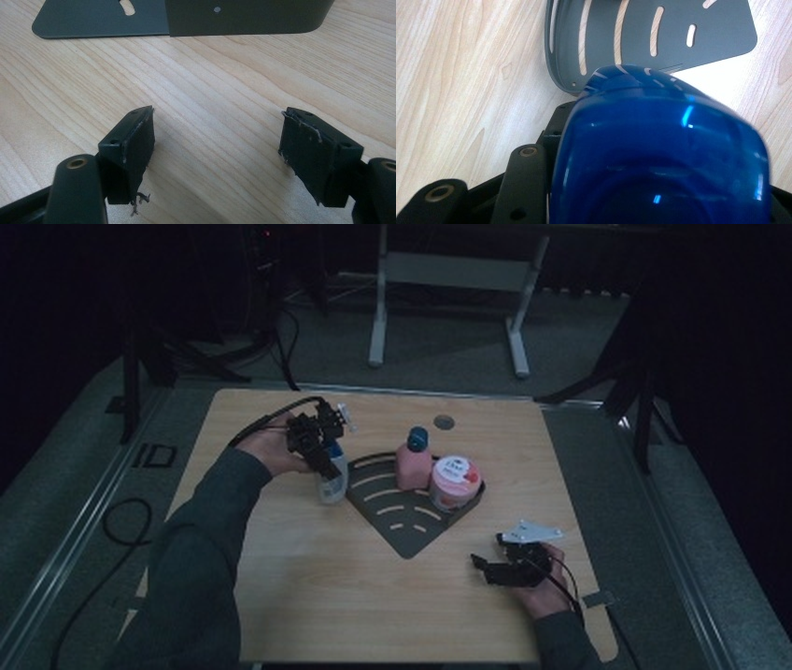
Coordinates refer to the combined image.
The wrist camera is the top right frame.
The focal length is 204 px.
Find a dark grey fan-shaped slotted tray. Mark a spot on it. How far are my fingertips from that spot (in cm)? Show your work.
Where the fingertips would meet: pixel (611, 125), depth ≈ 11.4 cm
Dark grey fan-shaped slotted tray: pixel (629, 32), depth ≈ 22.7 cm
Ahead = object depth - fingertip depth = 22.7 - 11.4 = 11.3 cm
Right of the fingertips ≈ 3.1 cm
Down from the fingertips ≈ -9.7 cm
Total distance = √(ahead² + right² + down²) = √(11.3² + 3.1² + (-9.7)²) = 15.2 cm
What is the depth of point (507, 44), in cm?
23.6
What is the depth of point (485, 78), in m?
0.24
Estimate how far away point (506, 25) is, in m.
0.24
